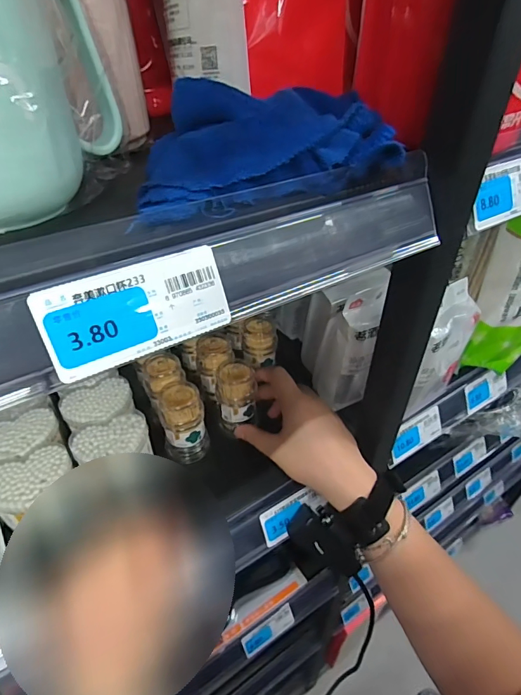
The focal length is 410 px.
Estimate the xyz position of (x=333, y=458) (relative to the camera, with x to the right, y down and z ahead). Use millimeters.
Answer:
(64, 98, 364)

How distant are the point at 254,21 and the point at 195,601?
0.40 meters

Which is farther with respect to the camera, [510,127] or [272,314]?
[272,314]

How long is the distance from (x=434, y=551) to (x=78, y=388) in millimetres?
346

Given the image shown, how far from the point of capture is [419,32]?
0.25 metres

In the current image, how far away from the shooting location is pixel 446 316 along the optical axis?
1.326 feet

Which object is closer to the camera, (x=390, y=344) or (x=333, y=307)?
(x=390, y=344)

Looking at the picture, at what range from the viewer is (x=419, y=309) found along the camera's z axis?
30.5cm

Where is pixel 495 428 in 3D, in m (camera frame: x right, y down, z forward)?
(0.354, 0.123, 0.625)

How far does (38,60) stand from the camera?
167 mm

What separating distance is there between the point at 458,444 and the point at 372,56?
0.57 meters

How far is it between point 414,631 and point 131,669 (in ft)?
0.76

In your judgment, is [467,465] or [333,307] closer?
[333,307]

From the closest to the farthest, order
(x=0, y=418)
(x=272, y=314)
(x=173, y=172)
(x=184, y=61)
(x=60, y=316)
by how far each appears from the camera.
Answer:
(x=60, y=316)
(x=173, y=172)
(x=184, y=61)
(x=0, y=418)
(x=272, y=314)

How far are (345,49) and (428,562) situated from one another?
1.293ft

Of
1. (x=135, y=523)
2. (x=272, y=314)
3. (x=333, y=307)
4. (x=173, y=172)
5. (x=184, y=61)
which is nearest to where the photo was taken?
(x=173, y=172)

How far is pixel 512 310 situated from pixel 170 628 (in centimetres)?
44.1

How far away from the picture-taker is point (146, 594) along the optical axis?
30.3 cm

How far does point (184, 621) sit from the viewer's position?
12.33 inches

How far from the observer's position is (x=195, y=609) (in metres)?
0.32

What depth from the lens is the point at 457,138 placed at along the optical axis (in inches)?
9.14

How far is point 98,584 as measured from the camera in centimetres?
29.0

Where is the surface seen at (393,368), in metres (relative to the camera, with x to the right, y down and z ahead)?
(0.113, 0.017, 0.351)
